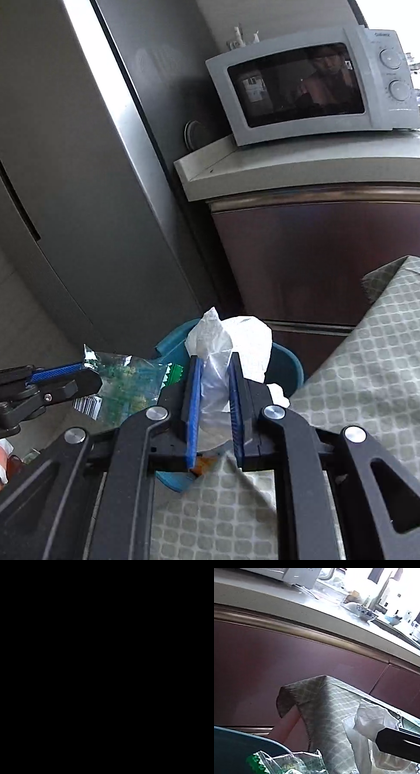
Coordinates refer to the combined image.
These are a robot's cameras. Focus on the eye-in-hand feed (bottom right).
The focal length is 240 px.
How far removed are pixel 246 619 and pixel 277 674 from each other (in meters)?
0.173

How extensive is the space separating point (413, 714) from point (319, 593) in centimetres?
76.1

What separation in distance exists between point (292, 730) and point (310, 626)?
24.4 cm

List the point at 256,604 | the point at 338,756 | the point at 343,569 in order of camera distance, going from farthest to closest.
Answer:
1. the point at 343,569
2. the point at 256,604
3. the point at 338,756

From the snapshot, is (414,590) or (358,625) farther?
(414,590)

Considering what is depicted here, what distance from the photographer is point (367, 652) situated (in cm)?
69.3

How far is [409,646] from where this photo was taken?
93.5cm

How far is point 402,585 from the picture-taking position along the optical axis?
1.614 meters

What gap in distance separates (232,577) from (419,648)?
121.0cm

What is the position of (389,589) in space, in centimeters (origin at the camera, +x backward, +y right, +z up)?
(-131.7, 44.1, 50.0)

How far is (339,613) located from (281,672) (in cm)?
23.3

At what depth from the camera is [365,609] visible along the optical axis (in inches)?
31.67

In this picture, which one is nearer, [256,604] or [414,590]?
[256,604]

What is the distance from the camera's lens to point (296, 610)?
0.498 meters

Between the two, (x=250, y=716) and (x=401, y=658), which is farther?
(x=401, y=658)

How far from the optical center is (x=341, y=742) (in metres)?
0.285

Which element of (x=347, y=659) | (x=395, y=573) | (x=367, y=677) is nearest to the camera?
(x=347, y=659)

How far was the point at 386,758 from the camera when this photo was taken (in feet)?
0.592

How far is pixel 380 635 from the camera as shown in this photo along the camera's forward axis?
2.292 feet

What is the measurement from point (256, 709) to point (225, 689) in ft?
0.383

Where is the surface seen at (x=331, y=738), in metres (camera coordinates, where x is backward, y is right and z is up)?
(-0.288, 0.019, -0.083)

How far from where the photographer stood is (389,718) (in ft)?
0.610

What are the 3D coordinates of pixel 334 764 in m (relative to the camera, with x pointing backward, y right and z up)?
(-0.247, 0.021, -0.102)
